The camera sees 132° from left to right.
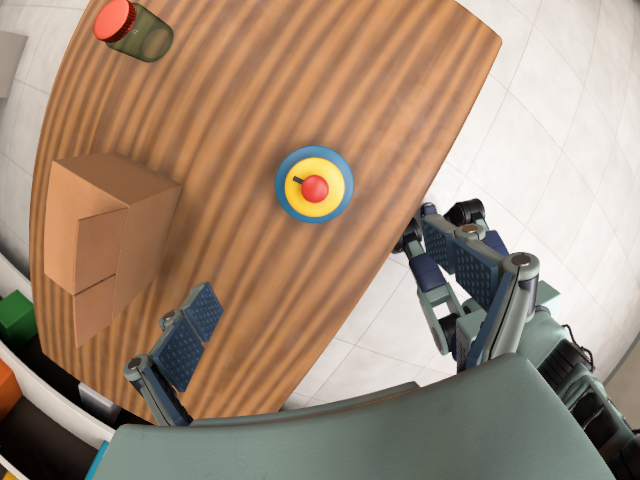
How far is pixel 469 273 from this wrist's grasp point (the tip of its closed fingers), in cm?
9.0

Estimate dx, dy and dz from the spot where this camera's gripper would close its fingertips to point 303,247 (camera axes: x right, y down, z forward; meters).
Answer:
(-0.029, -0.003, 0.353)

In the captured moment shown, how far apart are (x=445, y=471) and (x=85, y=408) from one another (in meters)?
2.060

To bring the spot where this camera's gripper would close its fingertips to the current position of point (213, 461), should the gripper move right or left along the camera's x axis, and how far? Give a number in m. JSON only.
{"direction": "left", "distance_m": 0.016}

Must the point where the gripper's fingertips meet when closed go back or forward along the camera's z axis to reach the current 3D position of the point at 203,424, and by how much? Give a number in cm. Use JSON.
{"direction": "back", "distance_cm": 12.0}

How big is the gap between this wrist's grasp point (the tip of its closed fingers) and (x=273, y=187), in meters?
0.342

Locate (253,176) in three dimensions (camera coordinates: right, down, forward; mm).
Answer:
(-118, -113, 475)

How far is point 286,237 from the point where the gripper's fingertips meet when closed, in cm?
35.1

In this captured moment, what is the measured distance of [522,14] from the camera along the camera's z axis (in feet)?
3.212

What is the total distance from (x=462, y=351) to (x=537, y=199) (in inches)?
56.72

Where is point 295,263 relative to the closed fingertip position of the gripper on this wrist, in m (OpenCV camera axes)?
(-0.045, 0.028, 0.363)

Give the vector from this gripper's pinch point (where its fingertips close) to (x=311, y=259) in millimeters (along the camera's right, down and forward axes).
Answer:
(-14, 20, 362)

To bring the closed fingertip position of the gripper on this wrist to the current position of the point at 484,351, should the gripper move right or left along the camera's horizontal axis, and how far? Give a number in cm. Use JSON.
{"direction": "right", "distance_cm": 4.6}

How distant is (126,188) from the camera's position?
1.111 ft

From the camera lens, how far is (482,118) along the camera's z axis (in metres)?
1.223

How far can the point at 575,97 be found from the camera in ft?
3.752

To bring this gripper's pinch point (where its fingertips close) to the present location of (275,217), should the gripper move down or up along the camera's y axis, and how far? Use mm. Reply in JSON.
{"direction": "up", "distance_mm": 58}

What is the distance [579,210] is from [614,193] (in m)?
0.597

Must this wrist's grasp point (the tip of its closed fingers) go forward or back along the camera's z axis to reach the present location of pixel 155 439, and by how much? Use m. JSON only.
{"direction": "back", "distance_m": 0.129}

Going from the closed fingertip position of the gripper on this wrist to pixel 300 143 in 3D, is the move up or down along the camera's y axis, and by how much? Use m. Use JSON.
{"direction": "up", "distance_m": 0.184}
